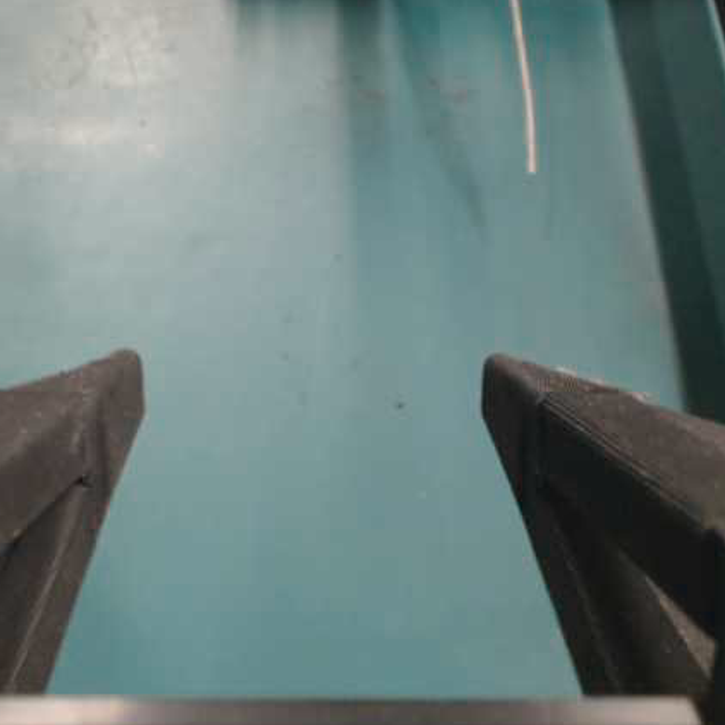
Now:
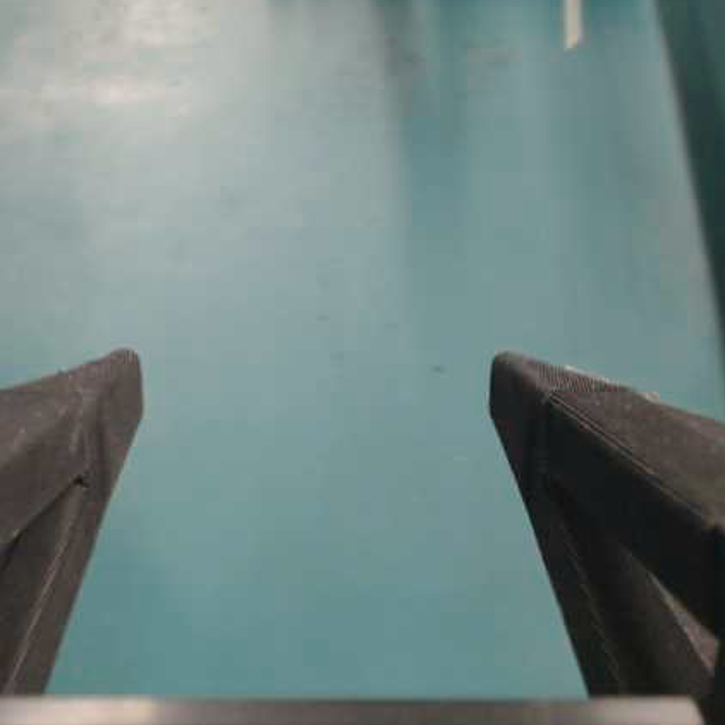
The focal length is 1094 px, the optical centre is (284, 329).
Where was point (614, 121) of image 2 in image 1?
[574, 153]
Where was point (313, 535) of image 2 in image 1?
[283, 569]
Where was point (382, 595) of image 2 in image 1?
[352, 628]
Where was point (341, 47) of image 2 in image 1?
[306, 84]
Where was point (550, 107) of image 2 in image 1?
[512, 141]
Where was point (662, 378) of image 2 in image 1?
hidden
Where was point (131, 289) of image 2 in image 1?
[100, 327]
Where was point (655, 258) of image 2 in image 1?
[617, 288]
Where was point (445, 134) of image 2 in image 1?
[410, 169]
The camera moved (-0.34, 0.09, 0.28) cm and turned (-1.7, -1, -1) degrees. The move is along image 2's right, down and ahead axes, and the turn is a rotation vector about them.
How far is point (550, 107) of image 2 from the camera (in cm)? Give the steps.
Match in image 1: (512, 141)
Lens distortion: small
Corrected for the turn = (512, 141) rotated by (1.7, 1, 1) degrees = (537, 111)
Parallax in x = 537 - 550 = -13 px
Pixels from centre = 537 - 284 = 253 px
Depth = (focal length × move right - pixels from centre × move ahead) / parallax = (1094 × (-0.34) - 253 × 0.28) / (-13) = (-371.96 - 70.84) / (-13) = -442.8 / (-13) = 34.1 cm
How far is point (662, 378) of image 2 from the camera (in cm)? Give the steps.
Match in image 1: hidden, so can't triangulate
Depth ≈ 28.5 cm
